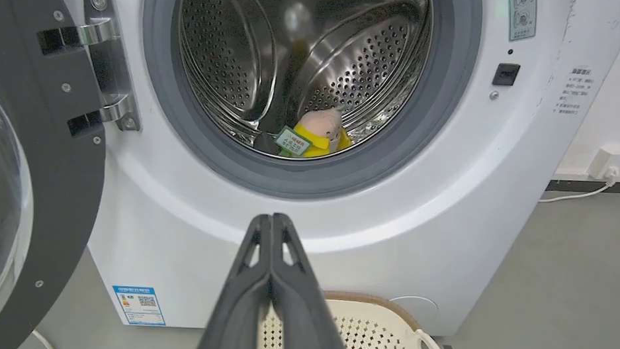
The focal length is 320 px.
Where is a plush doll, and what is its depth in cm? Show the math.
Pixel: (318, 128)
Opposite edges: (281, 146), (341, 125)
Size in the image = √((341 - 281)² + (146 - 125)²) = 64 px
Real size ≈ 10.3 cm
Distance from the camera = focal length · real size / size in the image = 320 · 10.3 / 64 = 51.5 cm
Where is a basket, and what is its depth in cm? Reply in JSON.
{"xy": [383, 336], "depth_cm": 51.9}
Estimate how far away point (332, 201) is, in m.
0.43
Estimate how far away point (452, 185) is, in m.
0.40
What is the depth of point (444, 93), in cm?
34.2
